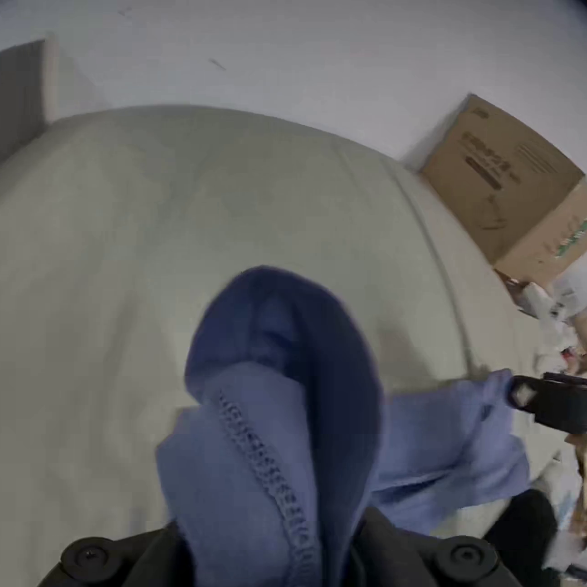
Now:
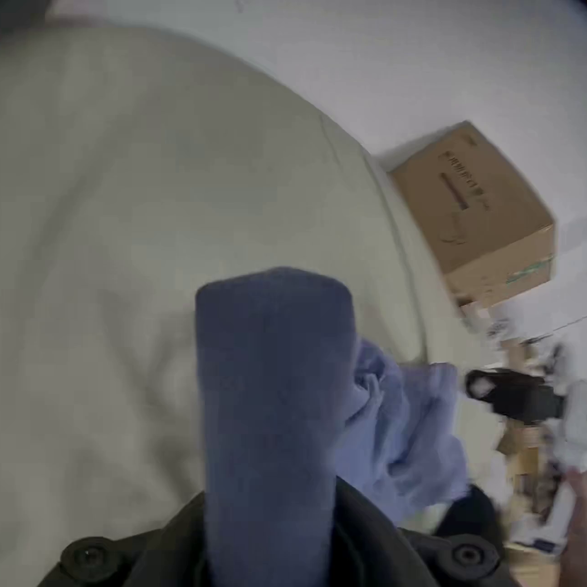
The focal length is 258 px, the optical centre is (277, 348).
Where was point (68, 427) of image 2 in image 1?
[140, 470]
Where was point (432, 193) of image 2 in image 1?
[462, 181]
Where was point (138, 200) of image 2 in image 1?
[167, 296]
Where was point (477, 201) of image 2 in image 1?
[508, 177]
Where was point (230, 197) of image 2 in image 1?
[244, 268]
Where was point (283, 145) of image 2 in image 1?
[292, 188]
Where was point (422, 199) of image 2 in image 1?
[455, 189]
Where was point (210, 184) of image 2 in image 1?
[224, 261]
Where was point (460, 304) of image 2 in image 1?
[518, 289]
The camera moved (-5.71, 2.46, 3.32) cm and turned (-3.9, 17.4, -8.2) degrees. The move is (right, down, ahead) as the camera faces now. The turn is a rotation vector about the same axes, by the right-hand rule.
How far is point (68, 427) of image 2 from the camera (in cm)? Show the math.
Match in image 1: (140, 470)
Lens distortion: too large to triangulate
Depth by eye ≈ 9.4 cm
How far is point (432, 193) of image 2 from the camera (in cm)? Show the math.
Match in image 1: (462, 181)
Lens distortion: too large to triangulate
Depth by eye ≈ 78.7 cm
